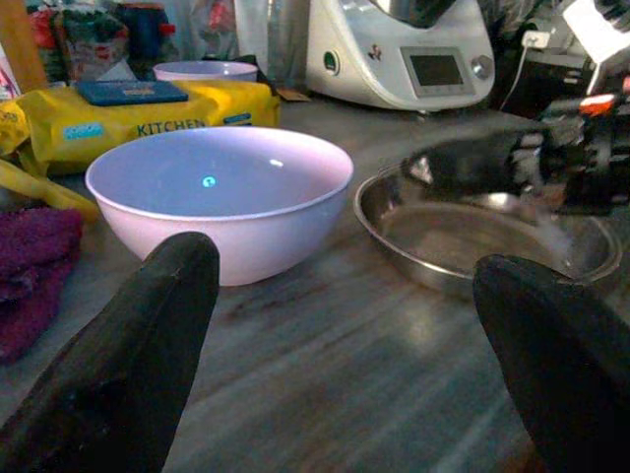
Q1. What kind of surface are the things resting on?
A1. A grey kitchen countertop

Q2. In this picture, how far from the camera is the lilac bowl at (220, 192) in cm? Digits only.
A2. 26.3

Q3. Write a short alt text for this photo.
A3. A robot gripper's view of a pale pink bowl and a round metal pan on a kitchen counter.

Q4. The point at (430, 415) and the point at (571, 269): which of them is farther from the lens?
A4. point at (571, 269)

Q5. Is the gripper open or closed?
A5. Open

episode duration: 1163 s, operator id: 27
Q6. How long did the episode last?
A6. 1163 s

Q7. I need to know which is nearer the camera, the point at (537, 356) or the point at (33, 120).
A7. point at (537, 356)

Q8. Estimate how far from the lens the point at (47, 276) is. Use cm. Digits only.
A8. 19.5

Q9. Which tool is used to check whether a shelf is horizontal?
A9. A spirit level

